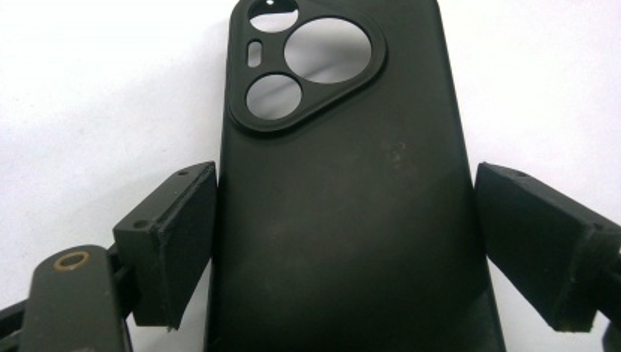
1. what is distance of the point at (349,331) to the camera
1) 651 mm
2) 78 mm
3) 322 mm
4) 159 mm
2
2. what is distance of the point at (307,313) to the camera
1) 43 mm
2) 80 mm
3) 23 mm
2
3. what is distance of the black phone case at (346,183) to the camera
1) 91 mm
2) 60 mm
1
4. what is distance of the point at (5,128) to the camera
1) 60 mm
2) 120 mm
2
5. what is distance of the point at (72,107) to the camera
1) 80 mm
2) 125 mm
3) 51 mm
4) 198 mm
2
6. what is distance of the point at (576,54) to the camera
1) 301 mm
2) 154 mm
2
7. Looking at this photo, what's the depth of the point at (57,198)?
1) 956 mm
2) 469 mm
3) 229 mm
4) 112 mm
4
